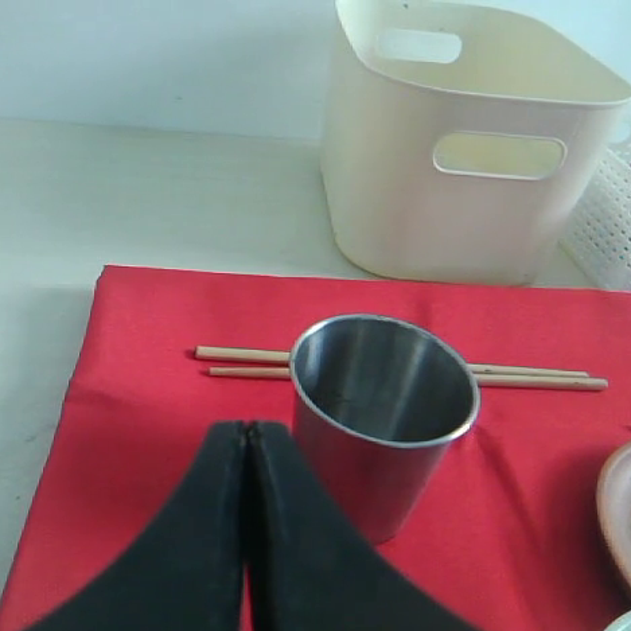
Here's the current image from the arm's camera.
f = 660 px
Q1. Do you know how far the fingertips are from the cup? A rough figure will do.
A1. About 206 millimetres.

